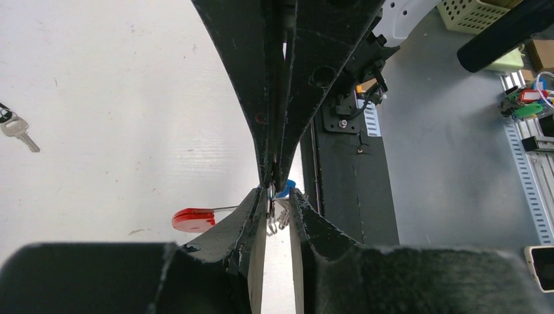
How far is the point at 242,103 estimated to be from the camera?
0.115 metres

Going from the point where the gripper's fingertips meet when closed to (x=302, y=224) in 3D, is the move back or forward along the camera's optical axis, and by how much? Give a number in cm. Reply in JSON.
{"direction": "back", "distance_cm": 5.6}

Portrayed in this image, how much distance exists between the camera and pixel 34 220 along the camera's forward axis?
327mm

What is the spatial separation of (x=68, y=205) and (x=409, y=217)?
50.0cm

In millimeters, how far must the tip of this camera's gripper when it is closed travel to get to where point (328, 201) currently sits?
311

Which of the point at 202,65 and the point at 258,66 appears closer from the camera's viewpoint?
the point at 258,66

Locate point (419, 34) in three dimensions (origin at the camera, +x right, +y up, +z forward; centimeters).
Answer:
(31.6, 28.5, 64.0)

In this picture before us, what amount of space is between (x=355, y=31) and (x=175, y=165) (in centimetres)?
35.7

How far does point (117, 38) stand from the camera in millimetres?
424

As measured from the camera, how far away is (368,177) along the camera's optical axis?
480mm

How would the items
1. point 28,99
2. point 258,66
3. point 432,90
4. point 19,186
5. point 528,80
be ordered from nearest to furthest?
1. point 258,66
2. point 19,186
3. point 28,99
4. point 432,90
5. point 528,80

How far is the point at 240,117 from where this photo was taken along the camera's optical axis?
444mm

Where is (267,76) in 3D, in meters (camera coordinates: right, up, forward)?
(-0.005, 0.030, 0.102)

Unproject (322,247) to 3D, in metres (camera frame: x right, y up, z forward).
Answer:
(0.011, -0.023, 0.073)

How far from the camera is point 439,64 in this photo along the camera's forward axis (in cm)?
62.9

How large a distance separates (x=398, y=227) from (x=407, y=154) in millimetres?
139

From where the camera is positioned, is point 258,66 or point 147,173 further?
point 147,173

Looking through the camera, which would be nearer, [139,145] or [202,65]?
[139,145]

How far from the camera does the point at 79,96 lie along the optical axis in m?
0.383

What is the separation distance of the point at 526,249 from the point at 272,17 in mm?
678

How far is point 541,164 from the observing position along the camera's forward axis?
2.056 ft

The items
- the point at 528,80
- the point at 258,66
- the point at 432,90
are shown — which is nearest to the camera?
the point at 258,66

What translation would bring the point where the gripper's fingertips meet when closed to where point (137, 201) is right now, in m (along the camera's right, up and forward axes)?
(-0.184, -0.035, 0.216)

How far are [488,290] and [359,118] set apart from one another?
0.504 metres

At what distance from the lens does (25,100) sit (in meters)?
0.363

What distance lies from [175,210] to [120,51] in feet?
0.832

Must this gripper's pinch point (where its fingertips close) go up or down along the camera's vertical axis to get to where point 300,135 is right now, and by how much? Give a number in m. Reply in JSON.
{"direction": "up", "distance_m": 0.029}
